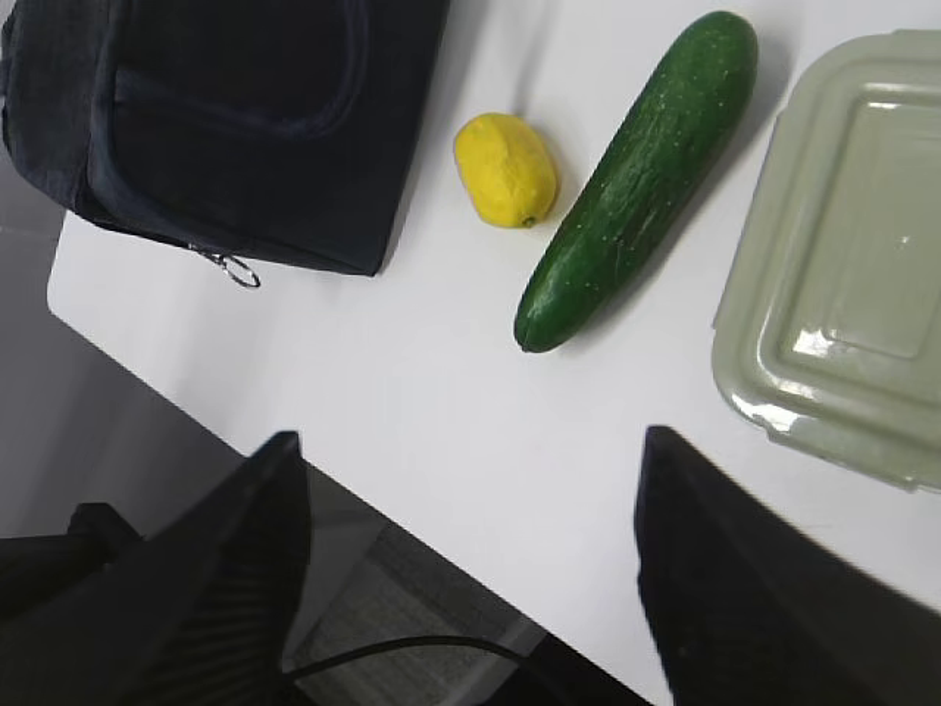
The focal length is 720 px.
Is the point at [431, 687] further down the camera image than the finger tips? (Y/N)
Y
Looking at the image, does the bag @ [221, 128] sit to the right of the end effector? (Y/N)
N
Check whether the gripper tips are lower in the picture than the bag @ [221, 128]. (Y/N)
Y
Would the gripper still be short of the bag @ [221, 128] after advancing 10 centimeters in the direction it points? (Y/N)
Y
